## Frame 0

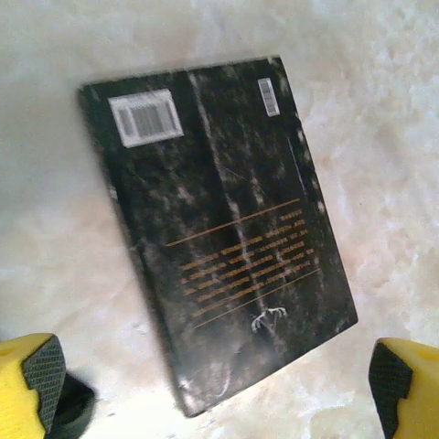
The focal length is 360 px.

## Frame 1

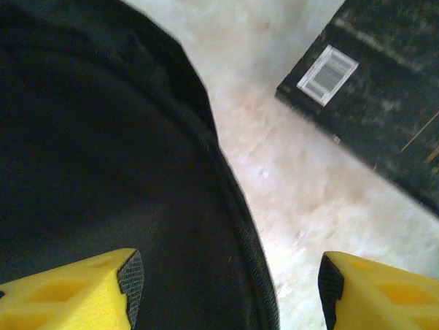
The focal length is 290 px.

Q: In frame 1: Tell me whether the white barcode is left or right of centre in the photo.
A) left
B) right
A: B
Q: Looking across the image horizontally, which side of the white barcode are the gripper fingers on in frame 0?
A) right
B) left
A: A
